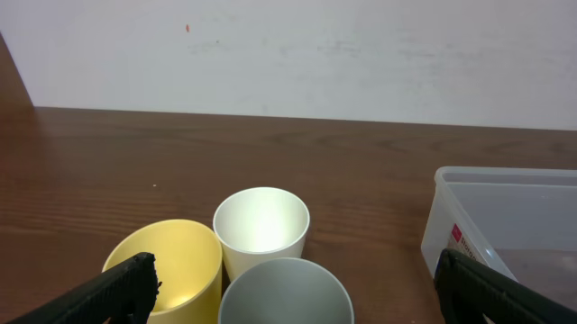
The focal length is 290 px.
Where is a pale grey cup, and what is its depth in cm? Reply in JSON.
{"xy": [287, 292], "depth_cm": 20.6}
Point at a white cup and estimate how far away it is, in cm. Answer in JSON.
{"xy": [261, 220], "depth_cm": 27.4}
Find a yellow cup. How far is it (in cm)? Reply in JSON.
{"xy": [183, 244], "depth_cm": 23.0}
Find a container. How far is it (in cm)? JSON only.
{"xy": [503, 215], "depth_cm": 30.3}
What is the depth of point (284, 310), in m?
0.213
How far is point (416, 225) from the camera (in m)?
0.352
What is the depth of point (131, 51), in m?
0.541
